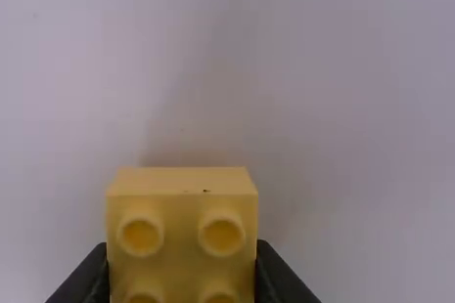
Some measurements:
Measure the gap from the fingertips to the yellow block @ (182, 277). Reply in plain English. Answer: The gap between the jaw tips and the yellow block @ (182, 277) is about 0.6 in.
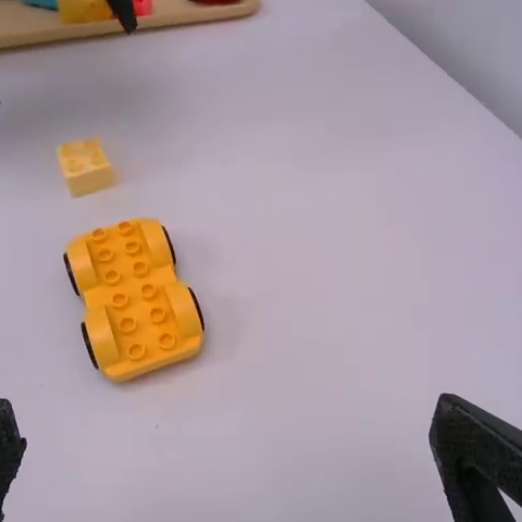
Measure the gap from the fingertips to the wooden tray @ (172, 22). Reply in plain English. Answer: The gap between the jaw tips and the wooden tray is about 17.6 in.
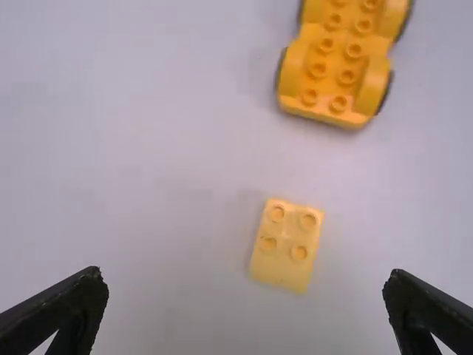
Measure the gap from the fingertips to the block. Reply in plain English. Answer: The gap between the jaw tips and the block is about 2.4 in.
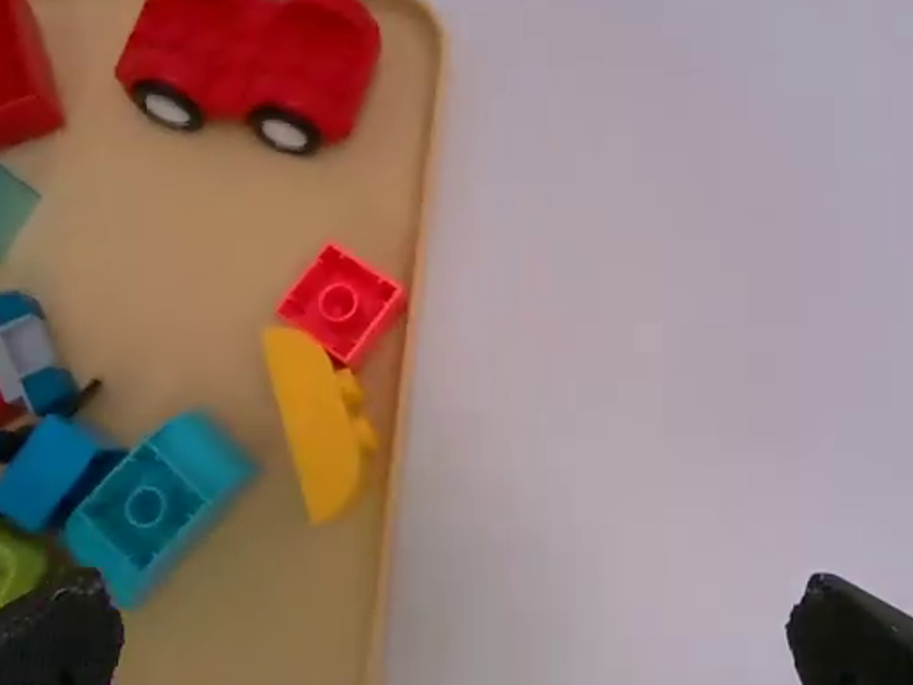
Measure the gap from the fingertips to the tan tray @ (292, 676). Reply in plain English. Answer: The gap between the jaw tips and the tan tray @ (292, 676) is about 6.3 in.
